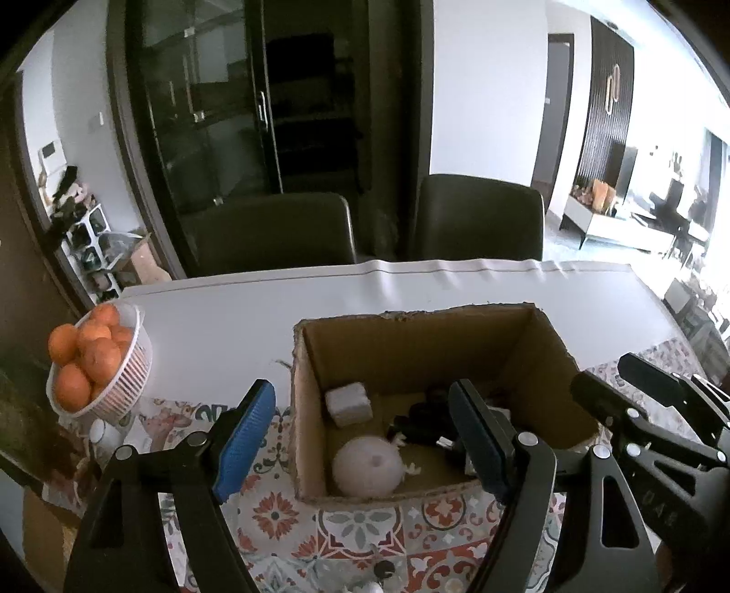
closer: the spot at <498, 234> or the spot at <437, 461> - The spot at <437, 461>
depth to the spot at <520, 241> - 66.9 cm
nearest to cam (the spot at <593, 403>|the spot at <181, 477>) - The spot at <181, 477>
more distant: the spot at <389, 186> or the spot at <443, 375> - The spot at <389, 186>
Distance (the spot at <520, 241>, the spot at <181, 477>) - 81.8 cm
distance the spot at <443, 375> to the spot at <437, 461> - 10.0 cm
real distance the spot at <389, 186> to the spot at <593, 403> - 154.2 cm
